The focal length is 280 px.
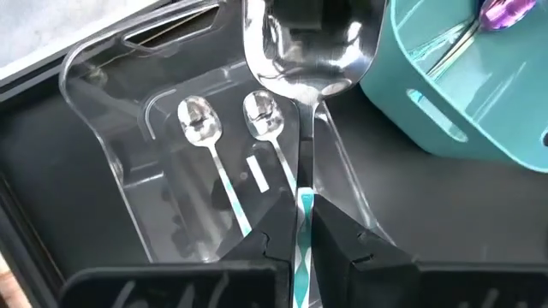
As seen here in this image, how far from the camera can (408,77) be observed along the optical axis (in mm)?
202

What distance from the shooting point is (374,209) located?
29.3cm

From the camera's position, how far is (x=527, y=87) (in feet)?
0.97

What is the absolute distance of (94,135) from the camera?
27.1cm

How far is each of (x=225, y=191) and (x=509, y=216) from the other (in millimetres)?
313

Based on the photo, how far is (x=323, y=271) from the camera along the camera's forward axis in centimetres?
7.8

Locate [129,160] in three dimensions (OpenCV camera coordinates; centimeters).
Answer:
(-14.5, 0.4, 27.2)

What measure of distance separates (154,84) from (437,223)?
331 millimetres

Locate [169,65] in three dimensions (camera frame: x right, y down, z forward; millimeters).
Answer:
(-107, -91, 276)

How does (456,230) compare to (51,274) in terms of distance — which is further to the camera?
(456,230)

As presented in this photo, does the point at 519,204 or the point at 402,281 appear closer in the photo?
the point at 402,281

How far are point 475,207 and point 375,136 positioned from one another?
138mm

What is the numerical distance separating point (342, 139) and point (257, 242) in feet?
0.80

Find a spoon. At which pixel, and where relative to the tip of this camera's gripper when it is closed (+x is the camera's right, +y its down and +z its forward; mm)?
(309, 51), offset (3, -61, 0)

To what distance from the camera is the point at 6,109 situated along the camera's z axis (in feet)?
0.85

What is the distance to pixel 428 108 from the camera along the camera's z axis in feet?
0.73

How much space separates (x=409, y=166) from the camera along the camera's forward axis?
0.30 metres

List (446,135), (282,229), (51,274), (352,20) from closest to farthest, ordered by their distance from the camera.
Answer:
1. (282,229)
2. (352,20)
3. (446,135)
4. (51,274)
